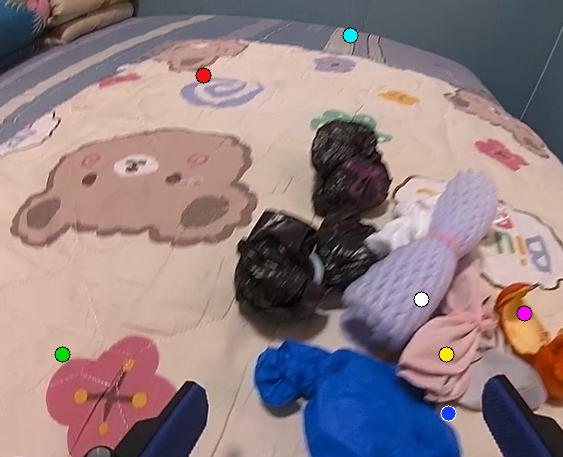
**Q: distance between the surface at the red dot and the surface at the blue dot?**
It's about 0.541 m.

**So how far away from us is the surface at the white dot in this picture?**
Close to 0.175 m.

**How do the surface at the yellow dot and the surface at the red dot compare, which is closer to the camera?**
The closer one is the surface at the yellow dot.

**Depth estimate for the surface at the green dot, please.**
Close to 0.169 m.

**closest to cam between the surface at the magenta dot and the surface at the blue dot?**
The surface at the blue dot, I think.

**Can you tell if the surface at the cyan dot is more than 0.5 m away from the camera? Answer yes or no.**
yes

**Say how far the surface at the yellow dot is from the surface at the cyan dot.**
Close to 1.394 m.

